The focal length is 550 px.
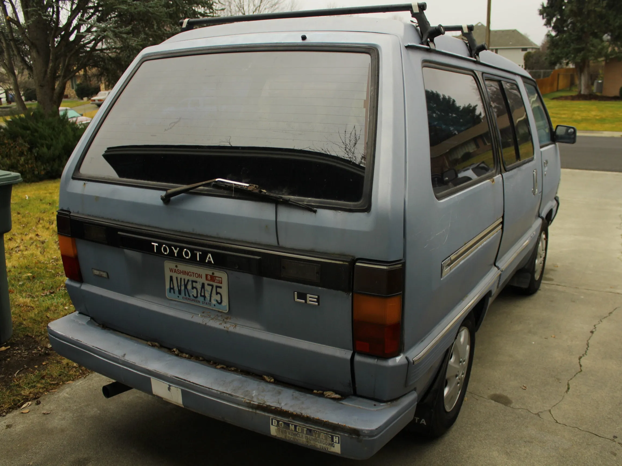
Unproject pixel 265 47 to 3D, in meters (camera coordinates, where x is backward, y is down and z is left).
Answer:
(-2.55, -0.86, 0.21)

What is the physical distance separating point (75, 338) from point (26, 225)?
16.5 ft

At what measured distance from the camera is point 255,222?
2.22 m

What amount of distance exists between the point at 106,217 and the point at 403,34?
1.60 m

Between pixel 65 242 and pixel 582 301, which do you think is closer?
pixel 65 242

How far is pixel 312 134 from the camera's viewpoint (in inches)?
89.3

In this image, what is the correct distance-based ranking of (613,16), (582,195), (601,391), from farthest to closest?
(613,16) > (582,195) > (601,391)

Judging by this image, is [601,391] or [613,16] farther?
[613,16]

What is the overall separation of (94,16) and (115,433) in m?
15.5

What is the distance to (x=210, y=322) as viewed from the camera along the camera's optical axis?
7.93 ft

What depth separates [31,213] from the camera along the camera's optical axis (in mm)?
7584

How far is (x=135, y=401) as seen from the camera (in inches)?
131

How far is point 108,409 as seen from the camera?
3.25m

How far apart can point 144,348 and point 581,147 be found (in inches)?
699

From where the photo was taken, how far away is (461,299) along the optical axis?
9.09ft

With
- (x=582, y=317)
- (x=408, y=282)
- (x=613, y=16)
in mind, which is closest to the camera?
(x=408, y=282)

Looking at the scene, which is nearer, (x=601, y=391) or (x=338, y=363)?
(x=338, y=363)

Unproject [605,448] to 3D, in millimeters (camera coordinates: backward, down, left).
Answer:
(-2881, 1131, -1539)

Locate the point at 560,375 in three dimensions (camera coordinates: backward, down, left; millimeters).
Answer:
(-3652, 948, -1654)

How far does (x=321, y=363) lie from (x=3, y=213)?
8.40 ft

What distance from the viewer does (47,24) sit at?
50.8 ft

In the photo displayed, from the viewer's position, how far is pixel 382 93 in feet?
7.19

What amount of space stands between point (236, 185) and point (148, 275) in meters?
0.69
